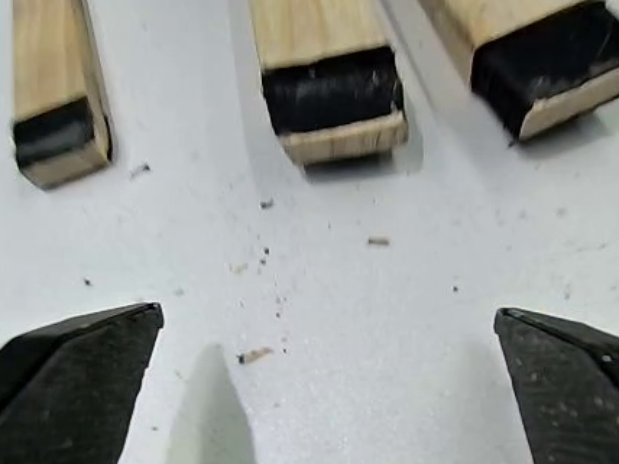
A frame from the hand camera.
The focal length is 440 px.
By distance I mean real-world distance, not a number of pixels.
Could you work out the distance between the spot at 531,253 and the spot at 45,440? Answer in a sentence.

The direct distance between the spot at 531,253 and the spot at 45,440 works out to 4.5 inches.

Could you work out the distance between the spot at 220,285 and the spot at 168,13? Answer in a sentence.

The direct distance between the spot at 220,285 and the spot at 168,13 works out to 4.9 inches.

Could you work out the distance between the spot at 583,41 and the spot at 323,255? Answer in a sentence.

The direct distance between the spot at 583,41 and the spot at 323,255 works out to 3.6 inches.

Tell me which of the spot at 77,336 and the spot at 220,285 sits nearer to the lens. Answer in a sentence.

Comparing the spot at 77,336 and the spot at 220,285, the smaller distance from the camera belongs to the spot at 77,336.

